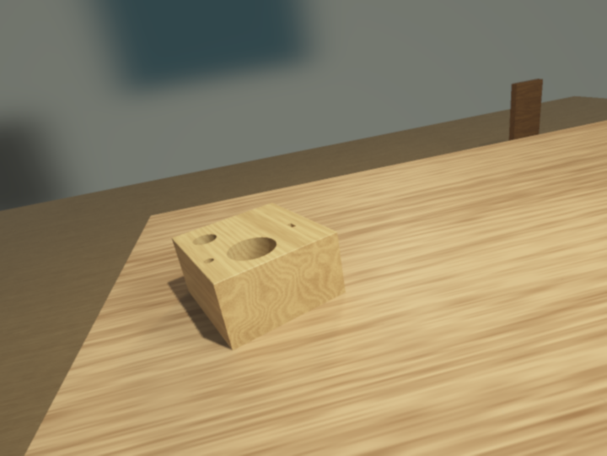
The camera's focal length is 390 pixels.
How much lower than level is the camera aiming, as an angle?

about 23 degrees

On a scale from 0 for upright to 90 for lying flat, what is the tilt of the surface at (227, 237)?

about 90 degrees

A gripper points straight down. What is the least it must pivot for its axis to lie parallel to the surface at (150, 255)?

about 90 degrees

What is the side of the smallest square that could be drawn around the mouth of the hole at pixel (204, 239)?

about 2.4 centimeters

